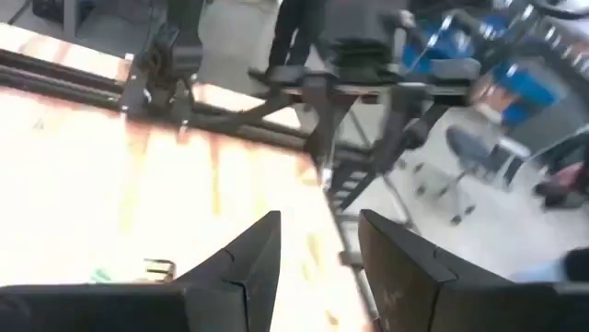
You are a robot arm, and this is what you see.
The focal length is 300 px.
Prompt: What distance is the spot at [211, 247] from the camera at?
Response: 45.2 cm

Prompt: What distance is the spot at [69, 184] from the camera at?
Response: 41.6 cm

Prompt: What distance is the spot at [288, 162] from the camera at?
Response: 68.8 cm

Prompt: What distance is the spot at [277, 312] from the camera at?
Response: 42.8 cm

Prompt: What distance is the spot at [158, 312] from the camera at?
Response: 3.5 cm

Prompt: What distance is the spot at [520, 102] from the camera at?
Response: 471.7 cm

